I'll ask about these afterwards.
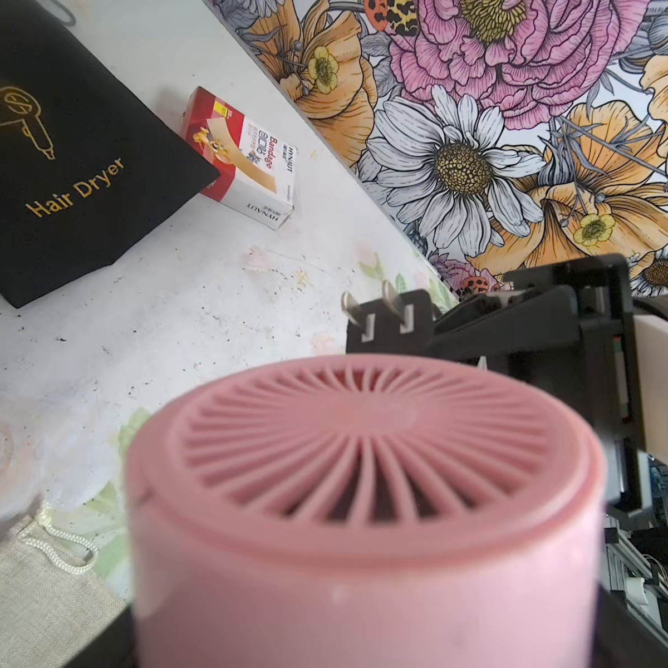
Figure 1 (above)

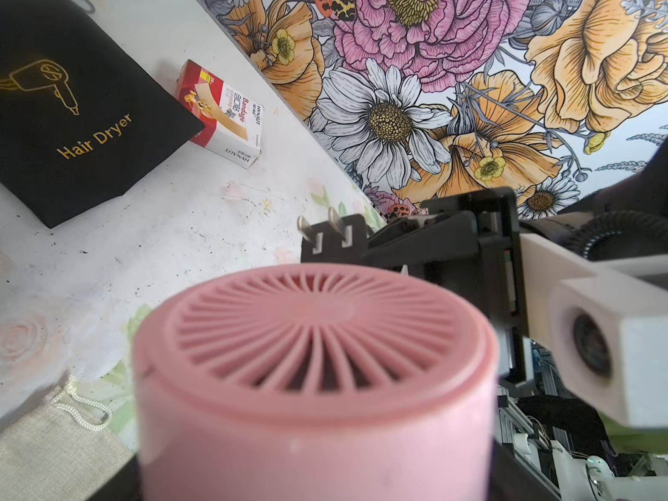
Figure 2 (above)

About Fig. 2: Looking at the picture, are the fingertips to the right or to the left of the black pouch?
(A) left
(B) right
B
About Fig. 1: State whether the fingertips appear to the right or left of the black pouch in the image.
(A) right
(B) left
A
